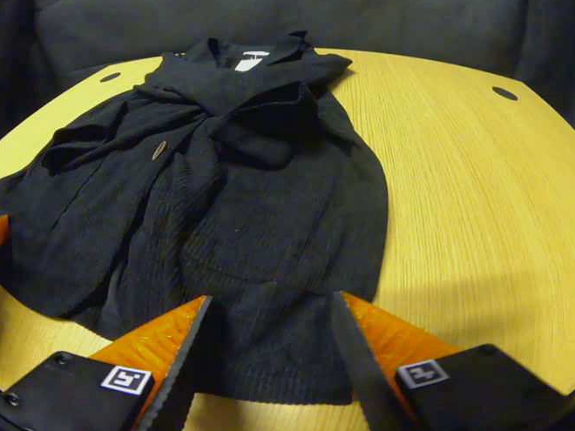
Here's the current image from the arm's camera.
Prompt: Kindly provide the distance between the spot at <345, 388> and the spot at <412, 34>.
a: 75.4 cm
b: 122.2 cm
c: 198.2 cm
Response: a

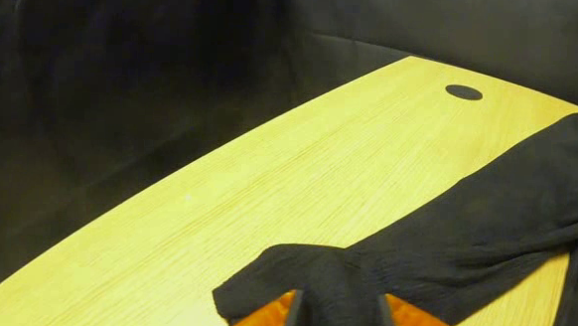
Prompt: Kindly provide the distance between the spot at <356, 130> and the spot at <517, 50>.
a: 42.9 cm
b: 244.1 cm
c: 76.6 cm
d: 136.8 cm
Response: a

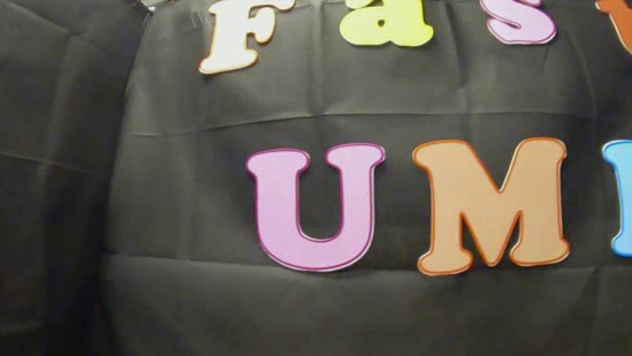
Prompt: Kindly provide the distance between the spot at <17, 156> and the spot at <137, 37>.
a: 70.7 cm
b: 28.2 cm
c: 44.6 cm
Response: a

